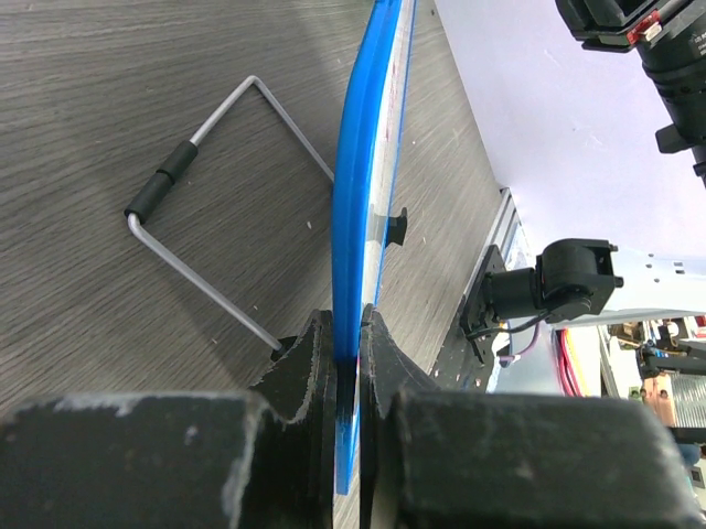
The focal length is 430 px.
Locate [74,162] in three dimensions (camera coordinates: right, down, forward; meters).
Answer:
(-0.120, -0.045, 0.183)

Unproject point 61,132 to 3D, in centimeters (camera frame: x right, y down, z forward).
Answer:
(-12.4, -5.7, 18.1)

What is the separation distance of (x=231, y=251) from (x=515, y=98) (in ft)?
2.098

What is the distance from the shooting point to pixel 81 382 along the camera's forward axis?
0.556ft

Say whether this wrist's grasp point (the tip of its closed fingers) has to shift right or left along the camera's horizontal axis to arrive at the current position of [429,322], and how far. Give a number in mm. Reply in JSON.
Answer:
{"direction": "right", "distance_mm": 78}

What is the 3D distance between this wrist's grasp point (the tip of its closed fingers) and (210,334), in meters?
0.103

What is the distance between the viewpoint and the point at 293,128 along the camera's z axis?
1.009 ft

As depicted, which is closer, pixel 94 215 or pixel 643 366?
pixel 94 215

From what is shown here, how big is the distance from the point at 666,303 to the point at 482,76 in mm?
455

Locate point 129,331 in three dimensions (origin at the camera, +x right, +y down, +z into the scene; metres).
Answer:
(-0.099, 0.028, 0.189)

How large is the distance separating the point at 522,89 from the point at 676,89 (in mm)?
444

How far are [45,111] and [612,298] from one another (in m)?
0.518

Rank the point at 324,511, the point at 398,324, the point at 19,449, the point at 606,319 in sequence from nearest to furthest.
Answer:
the point at 19,449, the point at 324,511, the point at 398,324, the point at 606,319

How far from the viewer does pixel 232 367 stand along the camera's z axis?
9.04 inches

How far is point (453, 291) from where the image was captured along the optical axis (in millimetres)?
499

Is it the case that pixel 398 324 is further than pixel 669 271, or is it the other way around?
pixel 669 271

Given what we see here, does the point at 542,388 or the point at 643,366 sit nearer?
the point at 542,388

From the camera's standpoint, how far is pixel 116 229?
0.632ft

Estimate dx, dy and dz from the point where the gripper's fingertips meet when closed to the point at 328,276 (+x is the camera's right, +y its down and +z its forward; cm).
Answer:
(-1.5, -1.2, 16.2)

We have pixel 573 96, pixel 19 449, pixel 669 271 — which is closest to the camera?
pixel 19 449

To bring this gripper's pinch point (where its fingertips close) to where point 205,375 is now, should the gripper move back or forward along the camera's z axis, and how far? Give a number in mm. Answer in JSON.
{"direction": "forward", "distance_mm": 66}

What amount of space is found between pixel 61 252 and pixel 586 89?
2.427ft

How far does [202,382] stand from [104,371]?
0.157 ft

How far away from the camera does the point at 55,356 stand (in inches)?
6.46

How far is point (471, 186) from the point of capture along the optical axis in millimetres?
630

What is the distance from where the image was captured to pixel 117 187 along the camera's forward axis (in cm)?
19.7

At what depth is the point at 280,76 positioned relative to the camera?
1.022 ft
